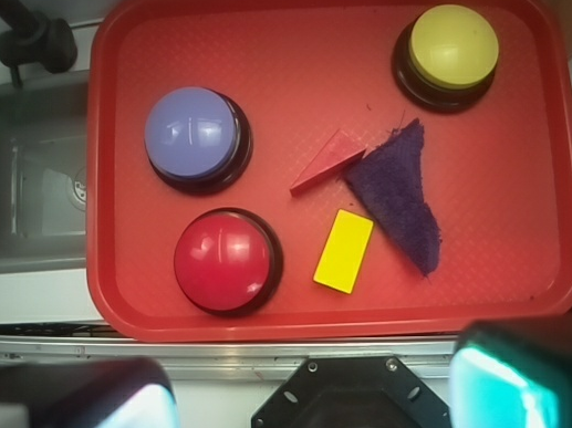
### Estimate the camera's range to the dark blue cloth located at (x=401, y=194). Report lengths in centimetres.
Looks like 28.5 cm.

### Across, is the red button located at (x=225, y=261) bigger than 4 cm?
yes

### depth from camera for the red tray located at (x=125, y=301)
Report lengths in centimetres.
It's roughly 28.9 cm from the lens.

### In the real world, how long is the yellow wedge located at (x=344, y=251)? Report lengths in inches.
Maybe 2.5 in.

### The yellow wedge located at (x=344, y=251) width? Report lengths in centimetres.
About 3.1 cm.

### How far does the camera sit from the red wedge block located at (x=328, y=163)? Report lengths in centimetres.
27.6 cm.

